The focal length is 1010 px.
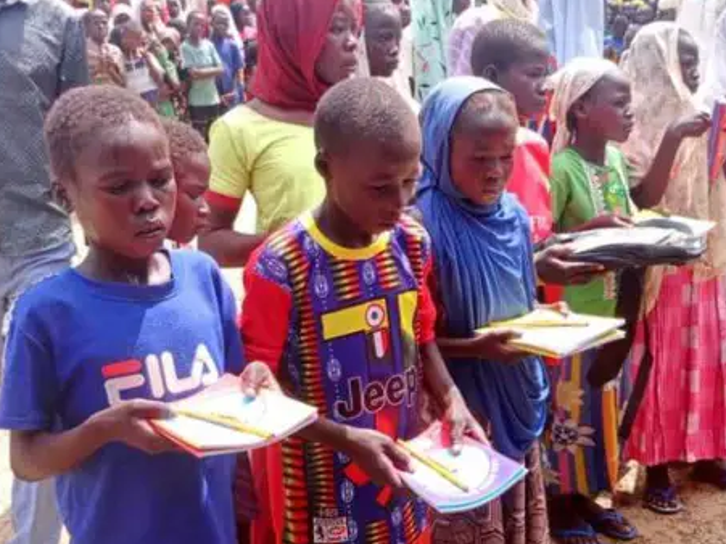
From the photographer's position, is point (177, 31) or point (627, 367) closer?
point (627, 367)

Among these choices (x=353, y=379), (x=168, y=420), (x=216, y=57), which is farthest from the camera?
(x=216, y=57)

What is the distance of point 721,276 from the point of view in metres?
3.48

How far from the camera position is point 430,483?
1742mm

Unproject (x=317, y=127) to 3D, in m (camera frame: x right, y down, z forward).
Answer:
(-0.09, -0.29, 2.02)

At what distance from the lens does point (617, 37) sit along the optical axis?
15.1 meters

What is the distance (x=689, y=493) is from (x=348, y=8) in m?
2.30

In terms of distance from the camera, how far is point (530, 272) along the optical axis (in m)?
2.43

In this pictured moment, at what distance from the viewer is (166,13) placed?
14.5 m

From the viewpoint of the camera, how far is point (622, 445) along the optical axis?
3569mm

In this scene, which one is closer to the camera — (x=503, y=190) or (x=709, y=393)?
(x=503, y=190)

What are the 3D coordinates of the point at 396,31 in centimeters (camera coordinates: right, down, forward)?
(11, -74, 311)

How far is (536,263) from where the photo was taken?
8.41 feet

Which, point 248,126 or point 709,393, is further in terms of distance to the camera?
point 709,393

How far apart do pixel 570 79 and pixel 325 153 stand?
4.08 ft

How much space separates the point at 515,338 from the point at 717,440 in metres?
1.80

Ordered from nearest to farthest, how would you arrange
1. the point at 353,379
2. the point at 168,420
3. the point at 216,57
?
the point at 168,420 < the point at 353,379 < the point at 216,57

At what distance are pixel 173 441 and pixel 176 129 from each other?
99 centimetres

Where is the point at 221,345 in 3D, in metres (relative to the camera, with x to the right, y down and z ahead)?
(-0.26, 0.13, 1.86)

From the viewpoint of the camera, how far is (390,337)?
2.04 metres

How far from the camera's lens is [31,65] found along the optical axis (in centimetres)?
288

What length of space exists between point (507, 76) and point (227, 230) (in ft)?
3.09

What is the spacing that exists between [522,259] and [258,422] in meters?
1.07
